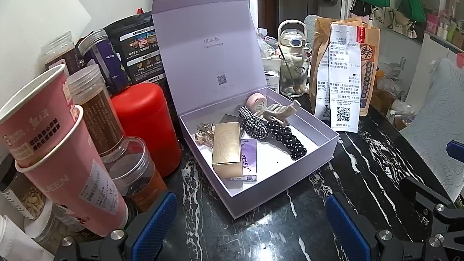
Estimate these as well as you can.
* **the gold carton at (226, 150) span across:** 5 cm
